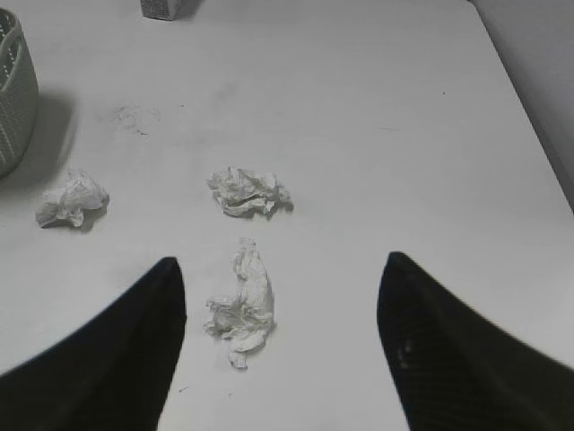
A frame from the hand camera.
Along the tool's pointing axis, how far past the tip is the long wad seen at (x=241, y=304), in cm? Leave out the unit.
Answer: 14
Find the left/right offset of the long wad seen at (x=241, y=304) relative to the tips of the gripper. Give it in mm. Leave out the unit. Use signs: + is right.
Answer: -27
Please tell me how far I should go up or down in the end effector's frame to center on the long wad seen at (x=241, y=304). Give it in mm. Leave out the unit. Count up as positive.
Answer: -117
